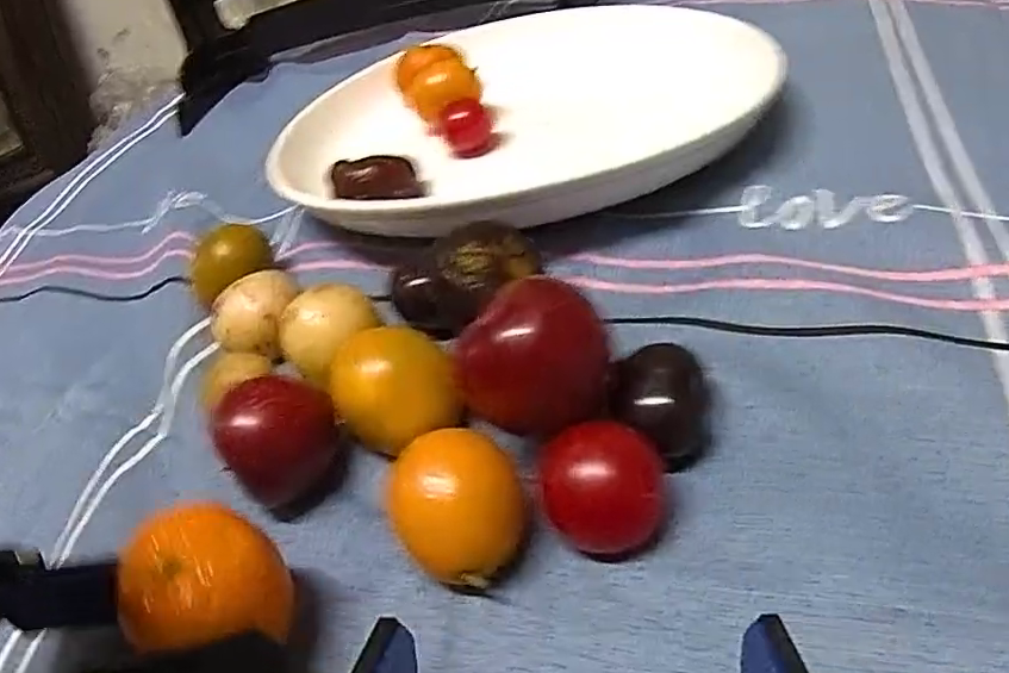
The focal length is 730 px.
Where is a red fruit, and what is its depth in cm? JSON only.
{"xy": [530, 361], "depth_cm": 17.2}
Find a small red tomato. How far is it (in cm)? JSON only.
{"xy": [603, 479], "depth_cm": 17.1}
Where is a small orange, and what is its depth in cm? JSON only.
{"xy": [199, 575], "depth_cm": 15.1}
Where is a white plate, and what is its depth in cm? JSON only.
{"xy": [609, 103], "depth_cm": 35.3}
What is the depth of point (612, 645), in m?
0.166
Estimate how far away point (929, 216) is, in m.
0.241
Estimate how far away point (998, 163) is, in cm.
25.9
